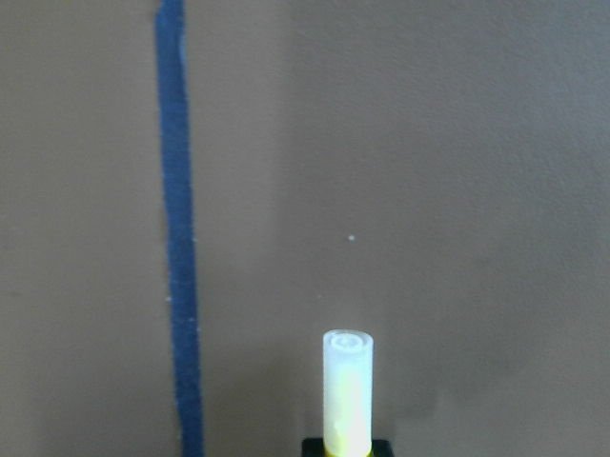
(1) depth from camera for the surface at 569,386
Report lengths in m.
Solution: ~0.148 metres
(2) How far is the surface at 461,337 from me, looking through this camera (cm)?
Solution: ~14.8 centimetres
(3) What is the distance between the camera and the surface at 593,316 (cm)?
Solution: ~14.4 centimetres
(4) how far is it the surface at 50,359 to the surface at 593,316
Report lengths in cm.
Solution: ~19.1 centimetres
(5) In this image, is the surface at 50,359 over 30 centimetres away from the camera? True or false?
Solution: False
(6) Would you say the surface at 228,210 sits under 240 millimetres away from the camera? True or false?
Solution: True
